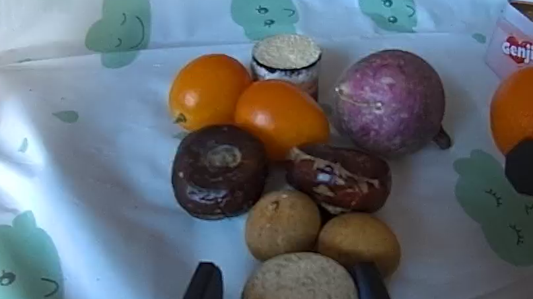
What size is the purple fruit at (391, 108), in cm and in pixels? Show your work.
Actual size ≈ 4.5 cm
Opposite edges: (382, 51), (399, 155)
Size in the image = sqrt((399 - 382)^2 + (155 - 51)^2) = 105 px
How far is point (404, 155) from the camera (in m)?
0.185
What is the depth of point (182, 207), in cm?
14.8
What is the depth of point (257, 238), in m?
0.133
